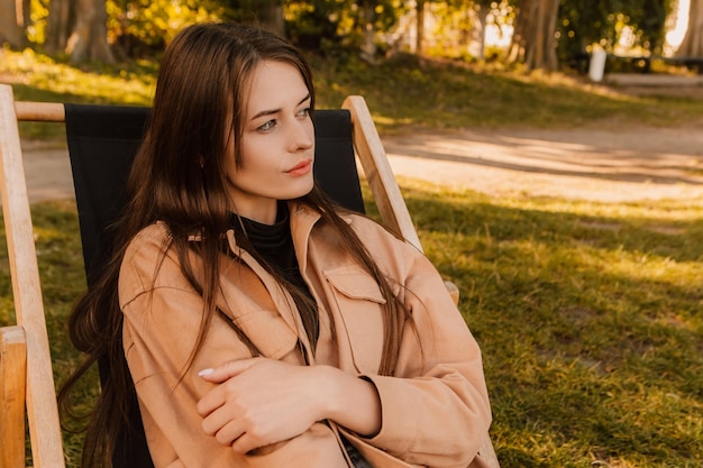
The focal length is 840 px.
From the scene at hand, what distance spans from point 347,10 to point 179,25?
9.45ft

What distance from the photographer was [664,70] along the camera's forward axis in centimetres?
1895

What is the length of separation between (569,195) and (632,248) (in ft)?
6.94

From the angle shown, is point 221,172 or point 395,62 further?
point 395,62

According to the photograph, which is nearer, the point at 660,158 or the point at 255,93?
the point at 255,93

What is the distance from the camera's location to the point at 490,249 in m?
4.86

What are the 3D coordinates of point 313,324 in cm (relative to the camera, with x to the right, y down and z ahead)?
(-9, 21, 195)

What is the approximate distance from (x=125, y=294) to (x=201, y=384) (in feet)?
0.92

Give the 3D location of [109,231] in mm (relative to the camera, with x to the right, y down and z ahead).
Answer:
(-688, -6, 2400)

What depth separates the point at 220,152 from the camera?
1.94 metres

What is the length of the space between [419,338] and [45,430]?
0.88m

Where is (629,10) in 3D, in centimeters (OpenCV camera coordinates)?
(610, -491, 1853)

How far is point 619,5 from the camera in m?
18.1

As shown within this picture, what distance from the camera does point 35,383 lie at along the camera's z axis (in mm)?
1945

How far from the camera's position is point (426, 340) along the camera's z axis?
2.03 m

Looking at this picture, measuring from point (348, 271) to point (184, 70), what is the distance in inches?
23.8

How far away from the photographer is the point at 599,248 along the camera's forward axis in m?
5.04

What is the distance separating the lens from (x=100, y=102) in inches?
368

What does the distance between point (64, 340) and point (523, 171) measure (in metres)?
5.64

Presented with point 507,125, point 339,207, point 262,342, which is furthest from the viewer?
point 507,125

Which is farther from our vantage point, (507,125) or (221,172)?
(507,125)

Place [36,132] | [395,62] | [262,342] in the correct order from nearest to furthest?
[262,342], [36,132], [395,62]

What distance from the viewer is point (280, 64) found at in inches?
77.0
